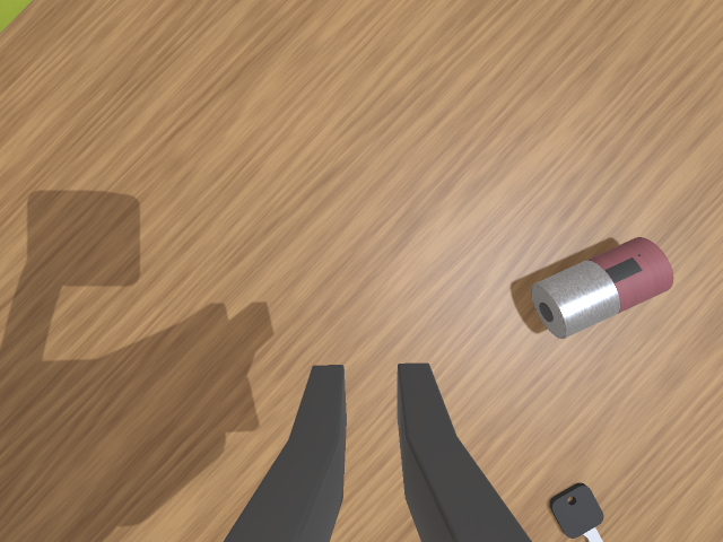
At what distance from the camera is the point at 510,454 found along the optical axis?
22.0 cm

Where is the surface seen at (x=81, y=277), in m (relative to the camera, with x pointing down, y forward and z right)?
(0.003, 0.210, -0.122)

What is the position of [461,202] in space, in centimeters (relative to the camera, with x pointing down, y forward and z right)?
(-3.1, 21.8, 4.5)

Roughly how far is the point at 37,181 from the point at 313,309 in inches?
5.17

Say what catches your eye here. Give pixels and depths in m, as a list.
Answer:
- key (577, 513): 0.219 m
- battery (602, 287): 0.196 m

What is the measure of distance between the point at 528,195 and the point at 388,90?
79mm

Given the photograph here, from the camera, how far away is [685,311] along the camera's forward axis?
0.735 feet

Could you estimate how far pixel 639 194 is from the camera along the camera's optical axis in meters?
0.22

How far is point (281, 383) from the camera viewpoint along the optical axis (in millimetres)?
215

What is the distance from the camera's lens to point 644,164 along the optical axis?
22.3cm

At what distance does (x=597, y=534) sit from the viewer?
0.720ft

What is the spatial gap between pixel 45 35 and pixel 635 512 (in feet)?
1.11

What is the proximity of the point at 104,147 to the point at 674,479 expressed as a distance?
0.979ft

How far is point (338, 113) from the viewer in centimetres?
21.5

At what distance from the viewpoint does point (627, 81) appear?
22.2cm
